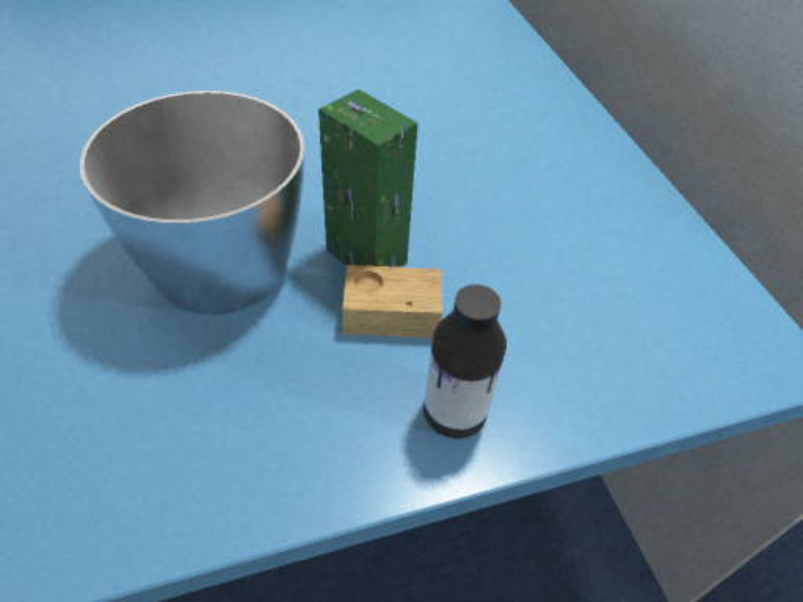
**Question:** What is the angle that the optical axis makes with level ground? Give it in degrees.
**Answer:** 49

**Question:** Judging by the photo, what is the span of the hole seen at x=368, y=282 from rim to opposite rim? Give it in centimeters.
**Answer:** 2.6

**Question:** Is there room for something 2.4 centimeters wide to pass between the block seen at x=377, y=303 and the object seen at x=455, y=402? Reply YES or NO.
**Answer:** YES

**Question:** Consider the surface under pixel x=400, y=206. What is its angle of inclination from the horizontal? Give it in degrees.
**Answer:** 90

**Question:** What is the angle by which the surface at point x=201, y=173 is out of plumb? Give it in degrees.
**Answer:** 13

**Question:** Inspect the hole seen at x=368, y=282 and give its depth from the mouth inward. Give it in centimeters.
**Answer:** 0.7

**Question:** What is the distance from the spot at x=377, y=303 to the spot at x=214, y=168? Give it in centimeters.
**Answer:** 21.4

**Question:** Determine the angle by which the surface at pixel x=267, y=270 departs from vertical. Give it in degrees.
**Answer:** 14

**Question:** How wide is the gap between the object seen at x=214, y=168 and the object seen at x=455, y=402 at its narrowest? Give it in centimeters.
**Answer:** 15.3

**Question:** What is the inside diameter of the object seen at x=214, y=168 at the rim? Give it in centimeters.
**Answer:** 16.5

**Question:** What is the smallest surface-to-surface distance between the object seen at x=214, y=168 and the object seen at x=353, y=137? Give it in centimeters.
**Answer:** 1.4

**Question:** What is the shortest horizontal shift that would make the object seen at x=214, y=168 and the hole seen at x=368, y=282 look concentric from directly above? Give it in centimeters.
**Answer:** 14.7

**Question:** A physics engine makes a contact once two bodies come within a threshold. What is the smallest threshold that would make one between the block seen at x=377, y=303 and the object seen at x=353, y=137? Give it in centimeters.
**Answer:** 0.5

